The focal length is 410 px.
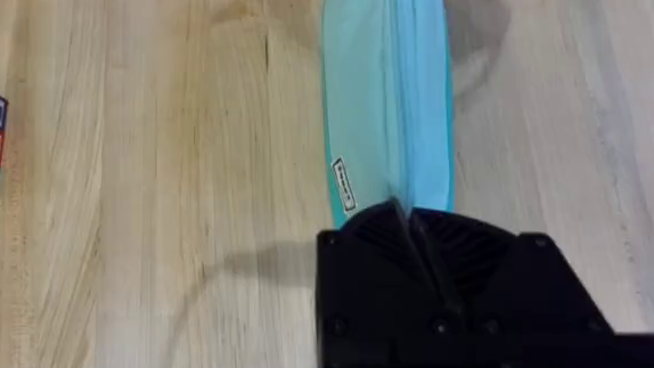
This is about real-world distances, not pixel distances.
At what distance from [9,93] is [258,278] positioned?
0.277 m

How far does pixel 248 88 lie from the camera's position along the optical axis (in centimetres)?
32.7

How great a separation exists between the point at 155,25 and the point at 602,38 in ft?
1.143

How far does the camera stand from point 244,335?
0.283 m

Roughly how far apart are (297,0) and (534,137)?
8.31 inches

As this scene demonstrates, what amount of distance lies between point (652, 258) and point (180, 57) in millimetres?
367

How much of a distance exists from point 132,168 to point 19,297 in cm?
12.9

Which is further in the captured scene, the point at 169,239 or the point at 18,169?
the point at 18,169

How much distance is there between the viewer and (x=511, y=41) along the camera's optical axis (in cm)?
31.5

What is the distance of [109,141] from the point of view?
329 mm

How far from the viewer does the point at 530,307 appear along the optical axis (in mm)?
116

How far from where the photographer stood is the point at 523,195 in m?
0.287

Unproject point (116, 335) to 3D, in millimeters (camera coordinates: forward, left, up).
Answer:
(291, 152, -109)

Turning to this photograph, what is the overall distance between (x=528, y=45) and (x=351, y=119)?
0.173 metres

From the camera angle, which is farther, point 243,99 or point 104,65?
point 104,65

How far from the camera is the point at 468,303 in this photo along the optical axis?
0.402ft

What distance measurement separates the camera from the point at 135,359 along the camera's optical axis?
28.6 cm

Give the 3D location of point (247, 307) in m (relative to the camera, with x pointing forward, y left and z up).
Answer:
(0.287, 0.056, -0.086)

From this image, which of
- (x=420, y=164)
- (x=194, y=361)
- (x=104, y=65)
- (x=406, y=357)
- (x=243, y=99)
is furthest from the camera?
(x=104, y=65)

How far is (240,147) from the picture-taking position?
31.6 cm

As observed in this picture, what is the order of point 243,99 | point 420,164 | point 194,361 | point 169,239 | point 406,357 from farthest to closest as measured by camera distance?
point 243,99
point 169,239
point 194,361
point 420,164
point 406,357

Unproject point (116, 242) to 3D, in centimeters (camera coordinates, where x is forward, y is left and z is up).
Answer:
(30.8, 16.0, -4.4)
